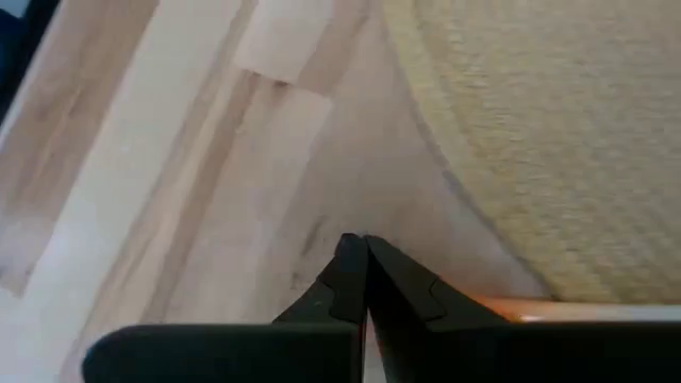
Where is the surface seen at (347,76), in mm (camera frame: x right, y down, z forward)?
(2, -32, 94)

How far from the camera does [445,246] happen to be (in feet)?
0.286

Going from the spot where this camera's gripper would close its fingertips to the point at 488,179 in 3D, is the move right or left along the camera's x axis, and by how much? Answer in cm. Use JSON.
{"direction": "right", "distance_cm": 2.7}

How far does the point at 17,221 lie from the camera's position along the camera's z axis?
0.366 feet

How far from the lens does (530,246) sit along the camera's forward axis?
0.275ft

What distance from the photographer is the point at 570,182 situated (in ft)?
0.272

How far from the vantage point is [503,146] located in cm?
8.6

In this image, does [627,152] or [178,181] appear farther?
[178,181]

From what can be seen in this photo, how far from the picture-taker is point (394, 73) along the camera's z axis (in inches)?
3.63

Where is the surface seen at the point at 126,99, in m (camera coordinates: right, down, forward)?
(-0.066, -0.029, 0.107)

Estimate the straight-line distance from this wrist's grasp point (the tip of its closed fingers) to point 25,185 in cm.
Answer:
11.5

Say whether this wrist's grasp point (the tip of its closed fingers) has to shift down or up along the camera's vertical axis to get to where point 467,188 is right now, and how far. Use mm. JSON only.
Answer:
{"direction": "up", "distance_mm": 20}

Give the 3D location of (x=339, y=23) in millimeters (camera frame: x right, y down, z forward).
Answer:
(0, -47, 96)

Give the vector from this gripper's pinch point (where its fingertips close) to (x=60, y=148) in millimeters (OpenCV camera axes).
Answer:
(-101, -33, 1)

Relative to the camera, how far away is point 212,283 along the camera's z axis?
98mm

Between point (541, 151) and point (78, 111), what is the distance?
137mm

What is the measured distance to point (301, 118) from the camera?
96mm

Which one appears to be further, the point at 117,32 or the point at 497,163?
the point at 117,32

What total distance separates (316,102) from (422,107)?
1.13 inches

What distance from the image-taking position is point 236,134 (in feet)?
0.326

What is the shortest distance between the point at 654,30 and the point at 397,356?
97 mm

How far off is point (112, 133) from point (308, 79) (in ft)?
0.212

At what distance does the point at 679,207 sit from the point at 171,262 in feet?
0.426

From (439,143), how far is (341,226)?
0.110 feet
